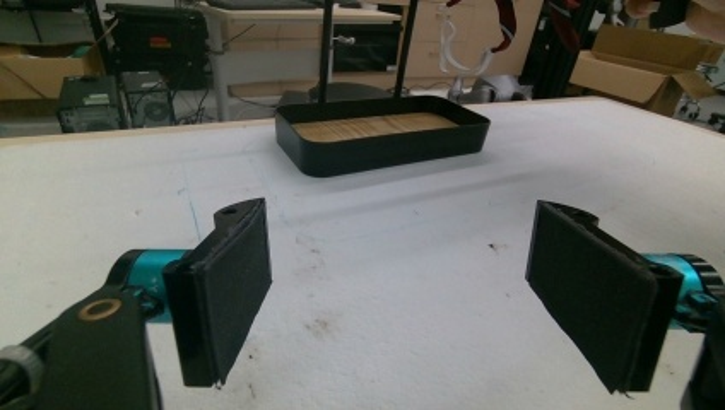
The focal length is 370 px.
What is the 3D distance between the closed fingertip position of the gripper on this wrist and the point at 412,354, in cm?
8.7

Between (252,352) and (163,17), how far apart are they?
267.1 cm

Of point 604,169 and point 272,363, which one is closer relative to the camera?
point 272,363

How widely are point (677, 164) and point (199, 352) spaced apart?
51.3 centimetres

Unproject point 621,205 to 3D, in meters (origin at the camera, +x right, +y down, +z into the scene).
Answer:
(0.220, 0.001, 0.313)

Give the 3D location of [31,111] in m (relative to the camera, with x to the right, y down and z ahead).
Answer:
(-1.732, -0.489, 1.927)

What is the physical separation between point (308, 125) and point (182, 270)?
32.4 centimetres

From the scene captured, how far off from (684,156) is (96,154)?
0.613 m

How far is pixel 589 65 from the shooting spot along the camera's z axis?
5.468 ft

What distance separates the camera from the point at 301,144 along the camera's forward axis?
300 mm

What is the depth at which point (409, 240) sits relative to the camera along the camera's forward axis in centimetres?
24.8

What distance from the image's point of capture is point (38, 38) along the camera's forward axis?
2.361 metres

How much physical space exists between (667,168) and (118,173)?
52.8 centimetres

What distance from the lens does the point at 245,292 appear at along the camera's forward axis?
0.270 feet

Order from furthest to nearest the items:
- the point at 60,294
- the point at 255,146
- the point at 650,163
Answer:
the point at 650,163
the point at 255,146
the point at 60,294

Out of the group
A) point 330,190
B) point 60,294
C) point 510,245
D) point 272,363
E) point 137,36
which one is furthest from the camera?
point 137,36

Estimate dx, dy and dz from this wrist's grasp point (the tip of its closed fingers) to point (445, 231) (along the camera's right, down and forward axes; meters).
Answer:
(0.048, 0.011, 0.146)

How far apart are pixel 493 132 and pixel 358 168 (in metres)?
0.209

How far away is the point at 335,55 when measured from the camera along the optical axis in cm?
271.2

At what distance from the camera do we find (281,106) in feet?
1.173

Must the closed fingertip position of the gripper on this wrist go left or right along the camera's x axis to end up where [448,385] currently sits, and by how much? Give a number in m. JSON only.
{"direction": "right", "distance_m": 0.028}

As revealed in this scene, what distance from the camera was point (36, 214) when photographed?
0.776ft

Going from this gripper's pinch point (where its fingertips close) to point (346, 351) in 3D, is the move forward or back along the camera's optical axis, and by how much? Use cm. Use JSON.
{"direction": "forward", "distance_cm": 5.8}

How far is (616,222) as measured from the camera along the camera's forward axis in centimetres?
28.9

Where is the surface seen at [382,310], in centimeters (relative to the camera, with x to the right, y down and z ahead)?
(1.0, 5.5, 19.5)

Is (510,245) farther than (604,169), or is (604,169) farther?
(604,169)

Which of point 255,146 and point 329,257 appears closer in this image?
point 329,257
